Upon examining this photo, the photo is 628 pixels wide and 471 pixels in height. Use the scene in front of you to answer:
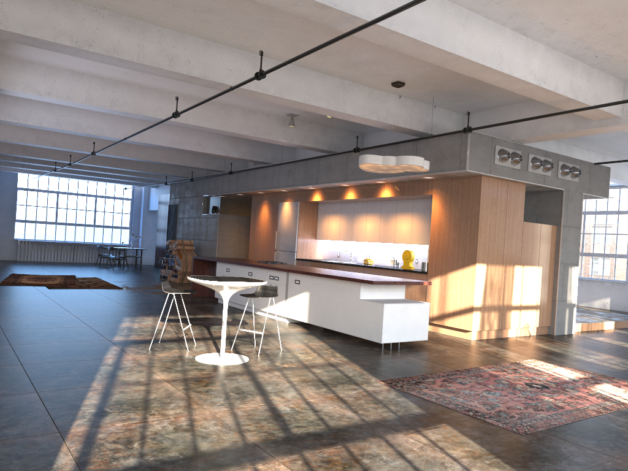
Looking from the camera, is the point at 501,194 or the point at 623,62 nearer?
the point at 623,62

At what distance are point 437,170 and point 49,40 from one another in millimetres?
5782

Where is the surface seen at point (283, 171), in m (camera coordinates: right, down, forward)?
(-1.29, -1.83, 13.08)

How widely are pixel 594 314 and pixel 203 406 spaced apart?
11.1 metres

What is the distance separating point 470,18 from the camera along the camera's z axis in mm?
5723

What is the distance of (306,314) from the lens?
355 inches

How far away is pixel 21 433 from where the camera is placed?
3704mm

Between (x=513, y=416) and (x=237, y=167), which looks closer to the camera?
(x=513, y=416)

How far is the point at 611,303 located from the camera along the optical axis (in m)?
16.3

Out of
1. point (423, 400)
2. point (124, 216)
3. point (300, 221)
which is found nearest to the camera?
point (423, 400)

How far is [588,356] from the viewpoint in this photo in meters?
8.13

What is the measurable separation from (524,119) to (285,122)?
16.9 feet

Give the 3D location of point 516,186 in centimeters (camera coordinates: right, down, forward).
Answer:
(311, -105, 940)

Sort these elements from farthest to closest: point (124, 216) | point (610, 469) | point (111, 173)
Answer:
point (124, 216)
point (111, 173)
point (610, 469)

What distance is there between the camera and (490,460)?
3.75m

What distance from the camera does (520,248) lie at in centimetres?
953

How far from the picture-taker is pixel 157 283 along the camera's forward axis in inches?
619

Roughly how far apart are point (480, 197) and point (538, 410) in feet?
14.7

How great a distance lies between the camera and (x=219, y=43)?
280 inches

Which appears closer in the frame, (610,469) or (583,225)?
(610,469)

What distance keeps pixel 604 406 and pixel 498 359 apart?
2.16m

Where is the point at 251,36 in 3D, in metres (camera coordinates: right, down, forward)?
(-1.08, -2.64, 6.81)

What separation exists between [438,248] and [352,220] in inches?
131
